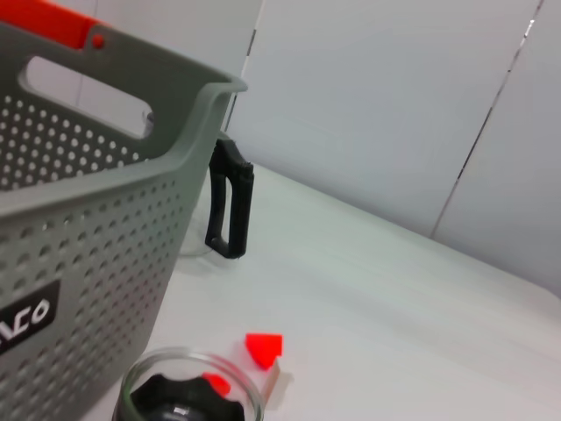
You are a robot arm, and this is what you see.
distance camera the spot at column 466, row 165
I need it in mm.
It's about 833 millimeters away.

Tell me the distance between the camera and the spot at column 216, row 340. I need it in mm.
About 414 millimeters from the camera.

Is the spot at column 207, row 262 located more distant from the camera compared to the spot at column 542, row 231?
No.

